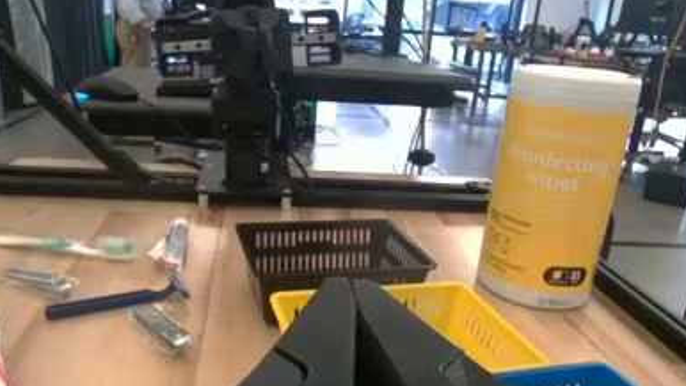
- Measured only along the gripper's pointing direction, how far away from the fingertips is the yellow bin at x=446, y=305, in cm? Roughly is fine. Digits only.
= 30
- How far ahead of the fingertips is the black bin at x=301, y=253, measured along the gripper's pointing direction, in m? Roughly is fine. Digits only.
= 0.40
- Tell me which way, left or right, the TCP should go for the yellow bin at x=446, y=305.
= right
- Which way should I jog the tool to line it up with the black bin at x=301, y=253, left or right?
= left
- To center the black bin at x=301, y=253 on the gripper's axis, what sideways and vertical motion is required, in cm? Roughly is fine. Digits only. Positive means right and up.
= [-1, -18]
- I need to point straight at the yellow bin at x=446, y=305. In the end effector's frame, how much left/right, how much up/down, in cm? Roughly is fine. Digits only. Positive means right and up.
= [10, -18]
